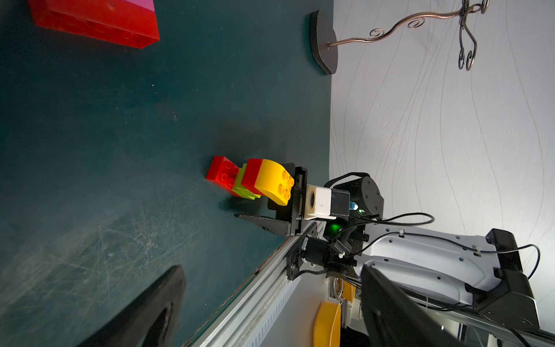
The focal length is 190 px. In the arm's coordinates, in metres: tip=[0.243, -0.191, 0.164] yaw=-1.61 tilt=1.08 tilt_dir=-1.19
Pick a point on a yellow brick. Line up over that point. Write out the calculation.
Yellow brick: pixel (274, 183)
Spot straight below the gripper: (126, 219)
Error right in the picture ≈ 0.109 m
Error up in the picture ≈ 0.021 m
Picture right, in the arm's axes = (cos(yaw), sin(yaw)) = (cos(-1.61), sin(-1.61)) = (-0.039, -0.999)
Picture up, in the arm's axes = (-sin(yaw), cos(yaw)) = (0.999, -0.039)
Move = error right × picture right + error up × picture up = 0.109 × (-0.039, -0.999) + 0.021 × (0.999, -0.039) = (0.017, -0.110) m
Target = tip + move = (0.243, -0.191) + (0.017, -0.110) = (0.260, -0.301) m
Distance to move = √(0.017² + (-0.110)²) = 0.111 m
Lined up already (within 0.02 m)? 0.111 ≥ 0.02, so no
